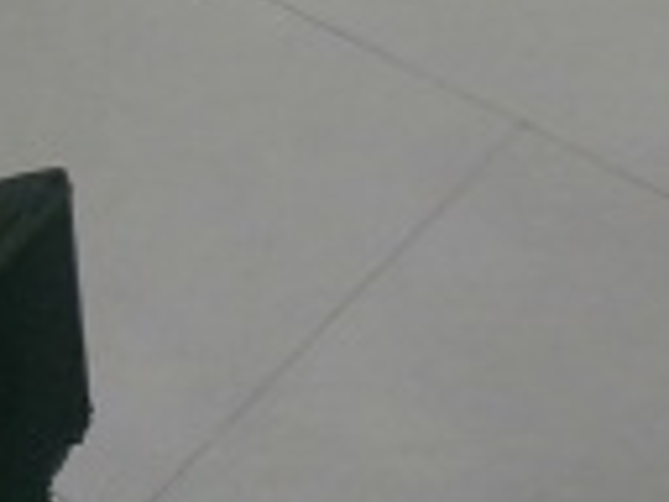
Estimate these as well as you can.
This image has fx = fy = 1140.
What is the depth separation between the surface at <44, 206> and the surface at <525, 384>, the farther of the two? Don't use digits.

Seven centimetres

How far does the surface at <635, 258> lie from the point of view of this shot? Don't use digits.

Seventeen centimetres

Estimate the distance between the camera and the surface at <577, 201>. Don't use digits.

Eighteen centimetres

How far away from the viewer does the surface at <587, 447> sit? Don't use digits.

Fifteen centimetres

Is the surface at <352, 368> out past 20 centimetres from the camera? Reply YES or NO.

NO

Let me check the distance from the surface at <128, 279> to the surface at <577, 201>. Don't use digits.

Seven centimetres

